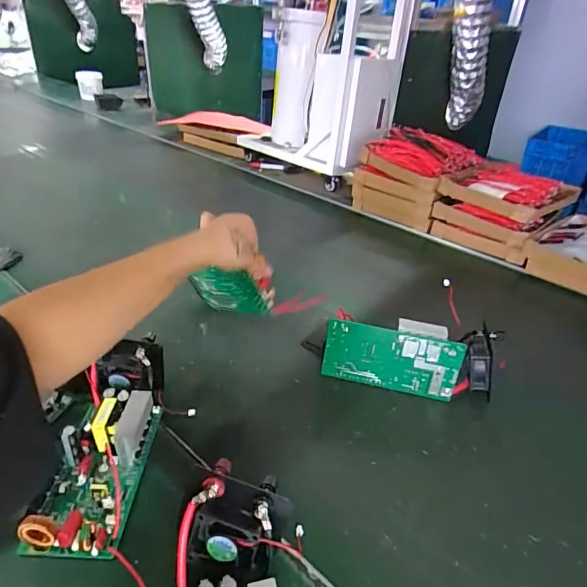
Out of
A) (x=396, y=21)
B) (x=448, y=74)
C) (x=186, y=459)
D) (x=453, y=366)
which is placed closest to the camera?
(x=186, y=459)

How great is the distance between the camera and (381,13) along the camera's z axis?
124.7 centimetres

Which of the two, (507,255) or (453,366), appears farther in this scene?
(507,255)

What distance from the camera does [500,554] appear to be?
46.5 cm

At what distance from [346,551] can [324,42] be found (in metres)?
1.166

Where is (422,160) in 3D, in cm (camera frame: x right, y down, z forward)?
(31.5, -32.4, 107.4)

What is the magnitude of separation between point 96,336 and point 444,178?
2.889 feet

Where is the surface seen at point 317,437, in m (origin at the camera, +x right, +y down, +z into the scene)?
(0.031, 0.184, 0.567)

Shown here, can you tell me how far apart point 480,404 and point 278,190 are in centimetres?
99.9

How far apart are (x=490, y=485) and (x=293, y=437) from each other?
0.238 metres

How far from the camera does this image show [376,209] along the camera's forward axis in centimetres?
116.7

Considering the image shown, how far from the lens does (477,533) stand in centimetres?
48.1

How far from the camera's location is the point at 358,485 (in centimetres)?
51.7

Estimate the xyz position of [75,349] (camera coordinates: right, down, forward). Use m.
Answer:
(-0.200, 0.051, 0.399)

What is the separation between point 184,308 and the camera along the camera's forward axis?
0.775 meters

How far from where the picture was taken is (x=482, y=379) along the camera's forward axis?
627 mm

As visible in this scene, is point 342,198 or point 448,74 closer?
point 342,198

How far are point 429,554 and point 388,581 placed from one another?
0.168 feet

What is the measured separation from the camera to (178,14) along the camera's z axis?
198.6 cm

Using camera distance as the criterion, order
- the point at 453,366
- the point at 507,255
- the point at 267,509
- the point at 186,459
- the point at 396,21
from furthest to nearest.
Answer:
1. the point at 396,21
2. the point at 507,255
3. the point at 453,366
4. the point at 186,459
5. the point at 267,509

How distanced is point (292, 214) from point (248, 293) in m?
0.813

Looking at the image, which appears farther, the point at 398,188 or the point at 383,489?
the point at 398,188

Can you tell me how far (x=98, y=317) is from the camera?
1.311 ft
